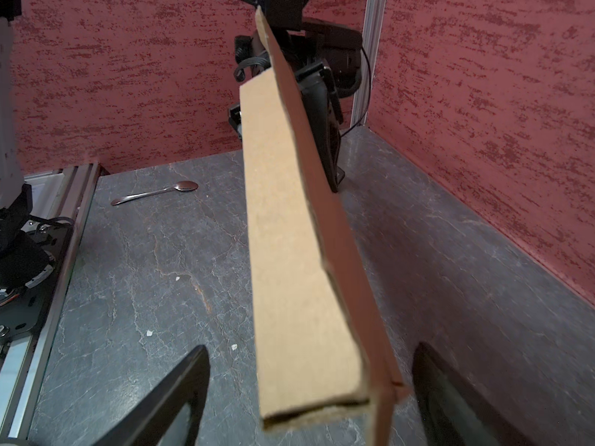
Operator: What is the distance between the camera and point (22, 283) in inches? Roughly is fine.
Robot: 15 in.
Operator: What is the distance between the camera and point (574, 354) in inches? Roughly is fine.
Robot: 12 in.
Operator: What is the distance between the camera and point (222, 44) in inches? Roughly is fine.
Robot: 22 in.
Operator: What is the distance between the camera and point (261, 242) in inches? Roughly is fine.
Robot: 3 in.
